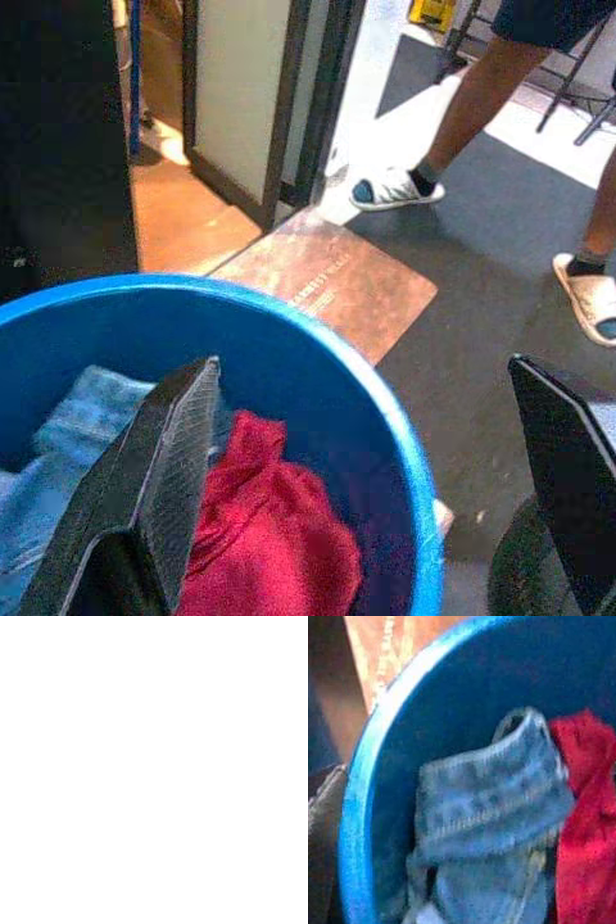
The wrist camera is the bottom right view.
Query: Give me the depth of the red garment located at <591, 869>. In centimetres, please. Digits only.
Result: 34.0
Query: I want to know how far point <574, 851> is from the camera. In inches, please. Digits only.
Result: 13.4
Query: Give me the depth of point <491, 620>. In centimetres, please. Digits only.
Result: 29.7
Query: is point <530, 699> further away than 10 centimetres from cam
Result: Yep
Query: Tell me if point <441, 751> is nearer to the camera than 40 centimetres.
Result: Yep
